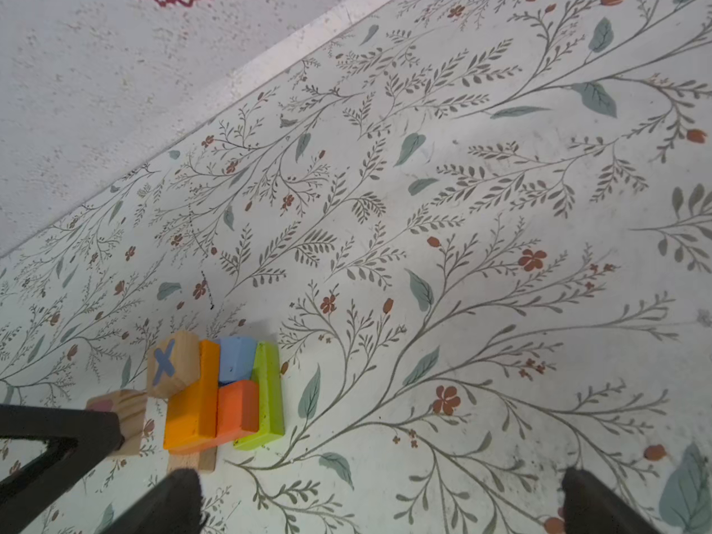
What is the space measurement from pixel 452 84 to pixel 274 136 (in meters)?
0.186

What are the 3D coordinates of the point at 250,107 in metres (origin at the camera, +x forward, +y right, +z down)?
(0.447, -0.119, -0.170)

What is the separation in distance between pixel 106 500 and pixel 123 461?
0.026 meters

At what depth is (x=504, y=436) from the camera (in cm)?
18.3

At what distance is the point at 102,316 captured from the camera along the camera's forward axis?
16.10 inches

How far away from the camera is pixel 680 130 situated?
0.202 metres

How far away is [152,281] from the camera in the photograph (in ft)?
1.290

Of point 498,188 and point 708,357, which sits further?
point 498,188

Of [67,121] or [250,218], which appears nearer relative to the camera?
[250,218]

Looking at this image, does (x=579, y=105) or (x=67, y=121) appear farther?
(x=67, y=121)

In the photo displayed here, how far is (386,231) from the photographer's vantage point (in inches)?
10.83

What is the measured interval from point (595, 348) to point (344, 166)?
230 millimetres

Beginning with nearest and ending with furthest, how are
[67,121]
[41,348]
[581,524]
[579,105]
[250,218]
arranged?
[581,524], [579,105], [250,218], [41,348], [67,121]

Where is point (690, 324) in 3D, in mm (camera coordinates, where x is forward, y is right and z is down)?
(164, 156, 25)

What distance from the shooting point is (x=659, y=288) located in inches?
6.93

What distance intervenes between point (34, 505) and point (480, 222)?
9.80 inches

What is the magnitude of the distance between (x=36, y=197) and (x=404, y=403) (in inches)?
25.58

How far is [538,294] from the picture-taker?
203 mm

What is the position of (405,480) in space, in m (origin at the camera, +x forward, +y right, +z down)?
(0.197, 0.027, 0.107)

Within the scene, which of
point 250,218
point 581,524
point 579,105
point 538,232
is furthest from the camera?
point 250,218

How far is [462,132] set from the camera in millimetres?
280

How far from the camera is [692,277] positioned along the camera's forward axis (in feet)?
0.561

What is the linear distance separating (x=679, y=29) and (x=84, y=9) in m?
0.543
